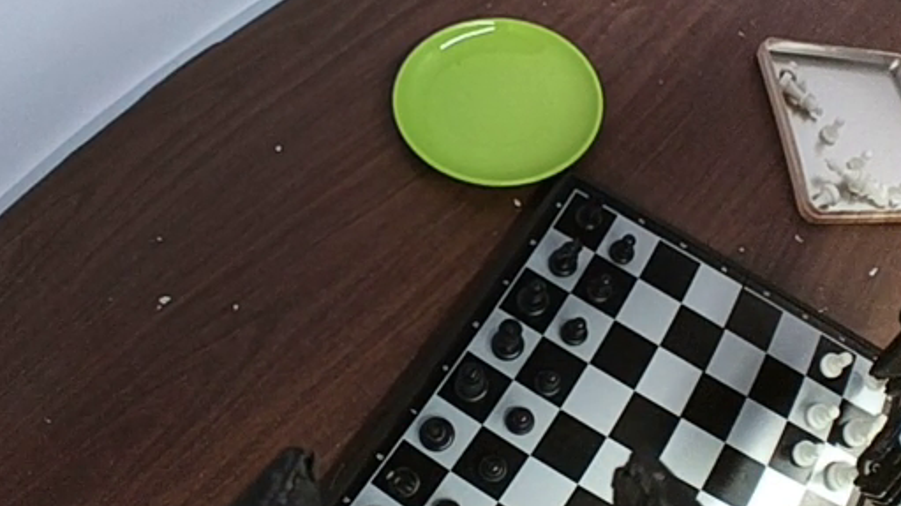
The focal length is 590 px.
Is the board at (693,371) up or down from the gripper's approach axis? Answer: Down
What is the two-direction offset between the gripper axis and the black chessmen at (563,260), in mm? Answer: Right: 58 millimeters; down: 102 millimeters
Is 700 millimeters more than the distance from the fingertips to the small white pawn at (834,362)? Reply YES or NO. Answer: YES
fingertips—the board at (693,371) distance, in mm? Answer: Approximately 272 millimeters
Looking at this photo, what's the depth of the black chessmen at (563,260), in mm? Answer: Approximately 345 millimeters
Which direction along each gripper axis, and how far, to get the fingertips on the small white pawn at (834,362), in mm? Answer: Right: 234 millimeters; down: 151 millimeters; forward: 174 millimeters
